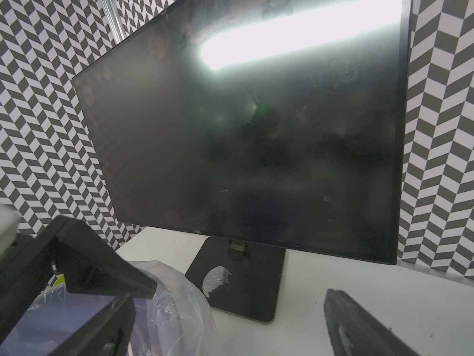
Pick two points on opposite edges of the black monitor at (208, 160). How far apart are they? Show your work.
True span ≈ 56.0 cm
Edge pixels: (99, 160), (401, 160)
Span in the image = 401 - 99 = 302 px
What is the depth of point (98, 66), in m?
0.404
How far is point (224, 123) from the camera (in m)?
0.292
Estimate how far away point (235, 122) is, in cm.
28.2
